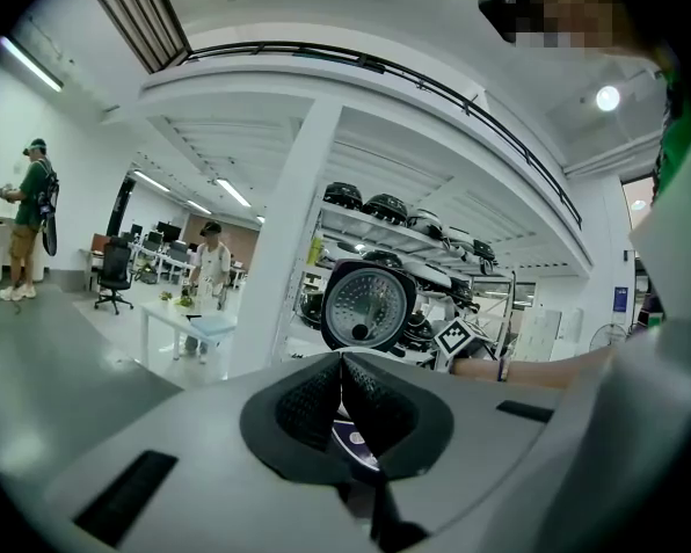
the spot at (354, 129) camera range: 1.23 meters
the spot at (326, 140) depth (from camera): 0.97 meters
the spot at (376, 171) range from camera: 2.12 meters
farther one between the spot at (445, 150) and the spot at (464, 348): the spot at (445, 150)
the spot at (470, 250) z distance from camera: 1.24 meters
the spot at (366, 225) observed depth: 1.29 meters
